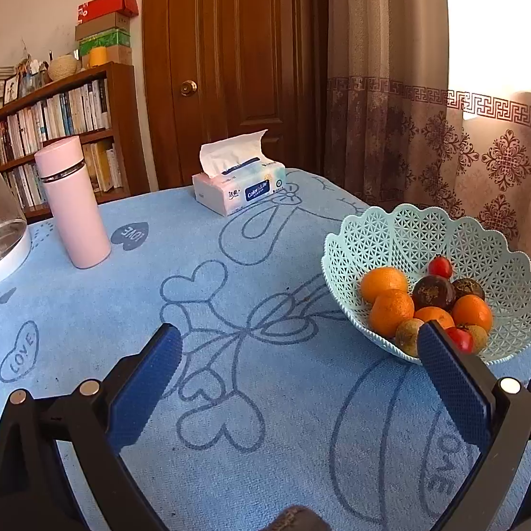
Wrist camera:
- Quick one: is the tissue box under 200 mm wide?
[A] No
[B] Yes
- [B] Yes
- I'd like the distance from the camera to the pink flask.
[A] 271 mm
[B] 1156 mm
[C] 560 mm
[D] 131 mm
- [A] 271 mm
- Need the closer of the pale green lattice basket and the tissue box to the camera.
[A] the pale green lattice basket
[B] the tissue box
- [A] the pale green lattice basket
